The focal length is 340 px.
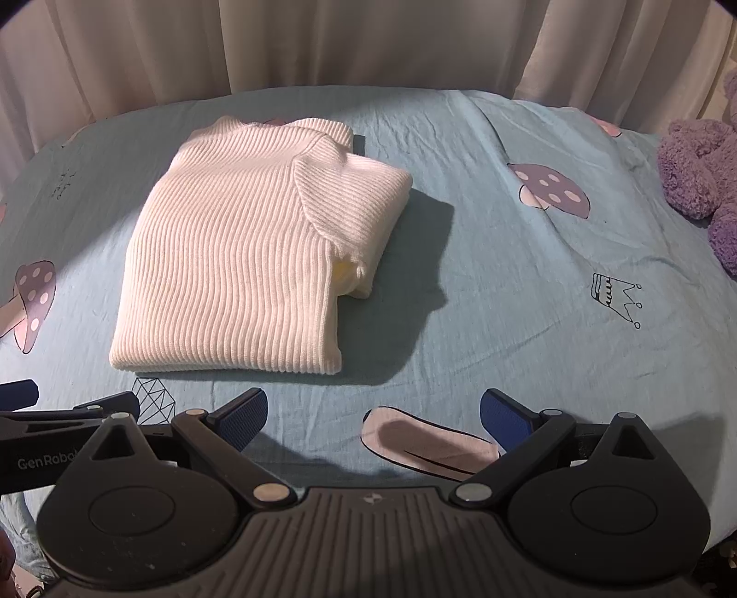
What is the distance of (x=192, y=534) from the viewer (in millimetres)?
42

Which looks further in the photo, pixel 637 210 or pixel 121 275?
pixel 637 210

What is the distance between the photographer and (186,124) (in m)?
0.38

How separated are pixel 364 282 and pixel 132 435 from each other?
6.94 inches

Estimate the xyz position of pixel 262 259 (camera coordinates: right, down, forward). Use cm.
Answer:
(-6.7, -3.2, 19.8)

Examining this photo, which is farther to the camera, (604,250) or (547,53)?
(547,53)

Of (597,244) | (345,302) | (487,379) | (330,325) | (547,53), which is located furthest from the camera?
(547,53)

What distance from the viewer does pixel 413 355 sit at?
22.5cm

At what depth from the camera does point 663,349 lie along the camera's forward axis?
0.22m

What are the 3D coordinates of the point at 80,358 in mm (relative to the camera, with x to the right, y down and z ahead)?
(-255, 40, 216)

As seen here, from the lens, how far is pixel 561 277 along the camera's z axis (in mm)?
256

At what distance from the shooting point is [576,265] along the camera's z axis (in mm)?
260

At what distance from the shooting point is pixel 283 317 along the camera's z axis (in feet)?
0.64

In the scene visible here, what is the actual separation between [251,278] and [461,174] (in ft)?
0.77

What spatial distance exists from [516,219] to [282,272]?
21.7 centimetres

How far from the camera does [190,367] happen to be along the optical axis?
0.20m

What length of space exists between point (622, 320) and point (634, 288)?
0.04 m

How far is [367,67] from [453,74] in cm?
14.9

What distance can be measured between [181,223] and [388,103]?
0.32 metres

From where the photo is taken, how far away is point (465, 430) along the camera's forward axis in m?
0.20

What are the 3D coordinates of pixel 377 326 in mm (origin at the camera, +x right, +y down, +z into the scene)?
(2, 9, 235)

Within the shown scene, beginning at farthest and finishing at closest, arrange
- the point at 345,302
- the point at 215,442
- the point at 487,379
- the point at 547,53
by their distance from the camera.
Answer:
the point at 547,53 → the point at 345,302 → the point at 487,379 → the point at 215,442
